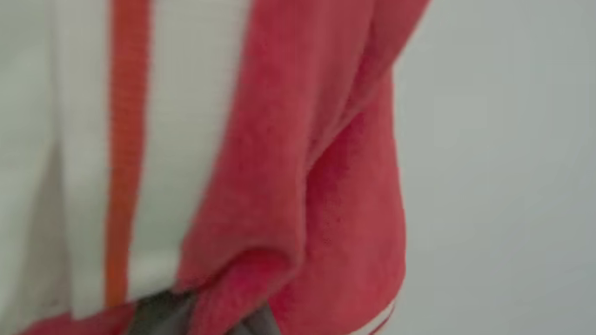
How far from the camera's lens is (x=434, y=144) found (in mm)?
627

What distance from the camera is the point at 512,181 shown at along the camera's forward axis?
1.880ft

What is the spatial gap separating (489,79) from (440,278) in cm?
27.6

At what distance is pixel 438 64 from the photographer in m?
0.607

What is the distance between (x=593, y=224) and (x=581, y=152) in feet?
0.266

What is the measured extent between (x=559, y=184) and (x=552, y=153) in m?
0.036

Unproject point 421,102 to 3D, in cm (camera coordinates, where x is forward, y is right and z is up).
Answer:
(62.9, 16.2, 8.7)

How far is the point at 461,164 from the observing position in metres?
0.609

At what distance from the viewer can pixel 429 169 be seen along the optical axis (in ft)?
2.088

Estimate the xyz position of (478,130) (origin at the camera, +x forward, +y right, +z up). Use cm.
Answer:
(58.9, 22.0, 4.5)

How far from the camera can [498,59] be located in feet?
1.847

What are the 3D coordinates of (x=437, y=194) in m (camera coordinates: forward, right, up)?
(0.633, 0.187, -0.039)

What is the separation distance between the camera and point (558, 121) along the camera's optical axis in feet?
1.752

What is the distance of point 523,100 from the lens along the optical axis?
1.815 ft

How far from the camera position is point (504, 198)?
58.1 cm
